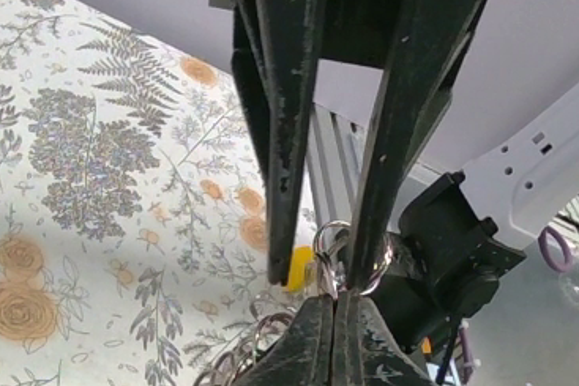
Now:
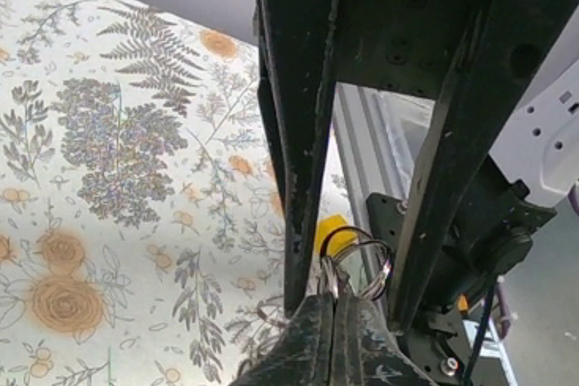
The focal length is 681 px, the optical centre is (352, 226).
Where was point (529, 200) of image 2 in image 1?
[497, 239]
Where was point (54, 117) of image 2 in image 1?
[25, 123]
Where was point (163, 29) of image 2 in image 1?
[143, 50]
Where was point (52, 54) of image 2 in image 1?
[29, 62]
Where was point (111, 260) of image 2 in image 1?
[70, 271]
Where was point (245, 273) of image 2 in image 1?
[208, 296]
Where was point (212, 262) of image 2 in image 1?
[175, 282]
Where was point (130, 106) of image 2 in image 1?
[104, 121]
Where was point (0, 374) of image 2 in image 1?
out of view
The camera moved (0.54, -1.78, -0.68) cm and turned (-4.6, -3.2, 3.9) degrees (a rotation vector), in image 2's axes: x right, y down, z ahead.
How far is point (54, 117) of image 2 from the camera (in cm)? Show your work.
Match in image 1: (25, 123)
Lens distortion: small
Without the rotation = (25, 123) rotated by (4.6, 3.2, -3.9) degrees = (58, 91)
Shift in y = 91 − 117 = -26 px
Pixels from centre = 91 − 226 = -135 px
Depth = (focal length × move down − pixels from centre × move ahead) ÷ shift = (681 × (-1.78) − (-135) × (-0.68)) ÷ (-26) = (-1212.18 − 91.8) ÷ (-26) = -1303.98 ÷ (-26) = 50.2 cm
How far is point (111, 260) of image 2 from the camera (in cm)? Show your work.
Match in image 1: (70, 271)
Lens distortion: small
Without the rotation = (70, 271) rotated by (4.6, 3.2, -3.9) degrees = (116, 233)
Shift in y = 233 − 260 = -27 px
Pixels from centre = 233 − 226 = 7 px
Depth = (focal length × move down − pixels from centre × move ahead) ÷ shift = (681 × (-1.78) − 7 × (-0.68)) ÷ (-27) = (-1212.18 − (-4.76)) ÷ (-27) = -1207.42 ÷ (-27) = 44.7 cm
